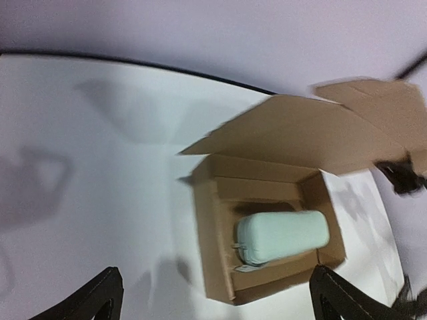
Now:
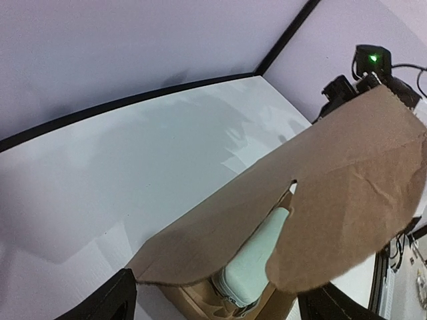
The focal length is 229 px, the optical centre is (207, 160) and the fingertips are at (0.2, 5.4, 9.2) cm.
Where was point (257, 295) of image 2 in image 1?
[269, 254]
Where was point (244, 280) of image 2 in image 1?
[263, 235]
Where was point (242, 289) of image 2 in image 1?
[257, 241]
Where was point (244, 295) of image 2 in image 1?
[256, 247]
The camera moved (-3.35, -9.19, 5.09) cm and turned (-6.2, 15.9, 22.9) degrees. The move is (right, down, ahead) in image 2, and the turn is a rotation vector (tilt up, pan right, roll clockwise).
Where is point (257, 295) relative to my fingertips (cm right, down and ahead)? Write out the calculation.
In image 1: (269, 254)
Lens distortion: too large to triangulate
Depth ≈ 25.2 cm
Right of the camera ≈ 6.3 cm
Down from the camera ≈ 17.0 cm
From the fingertips = (right, down, depth) - fingertips = (6.3, 17.0, 25.2) - (0.2, 5.4, 9.2) = (6.1, 11.6, 16.0) cm
Would the fingertips close on that exact spot? no
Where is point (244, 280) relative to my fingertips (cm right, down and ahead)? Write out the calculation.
In image 1: (263, 235)
Lens distortion: too large to triangulate
Depth ≈ 25.4 cm
Right of the camera ≈ 4.5 cm
Down from the camera ≈ 14.7 cm
From the fingertips = (right, down, depth) - fingertips = (4.5, 14.7, 25.4) - (0.2, 5.4, 9.2) = (4.3, 9.3, 16.2) cm
Would the fingertips close on that exact spot? no
